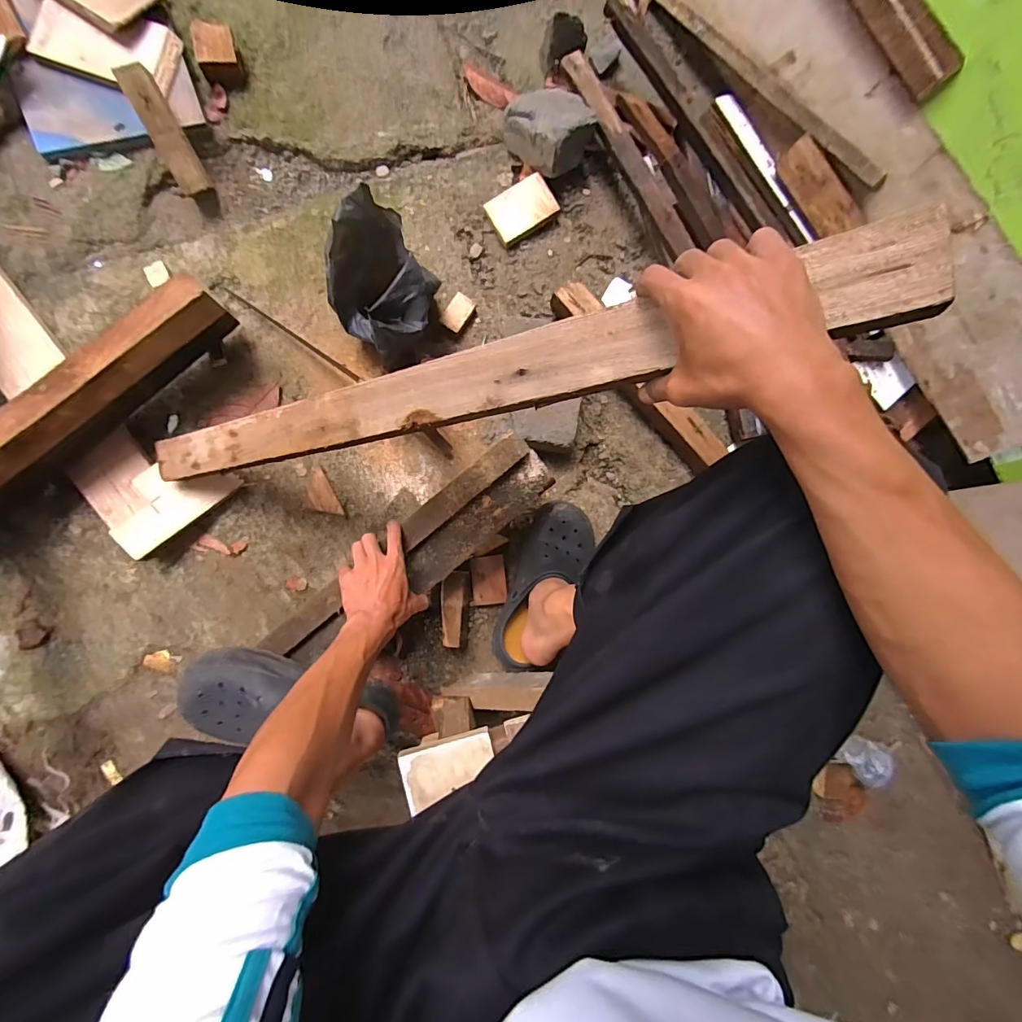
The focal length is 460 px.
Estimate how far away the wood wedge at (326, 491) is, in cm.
73.4
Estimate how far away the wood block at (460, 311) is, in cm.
76.6
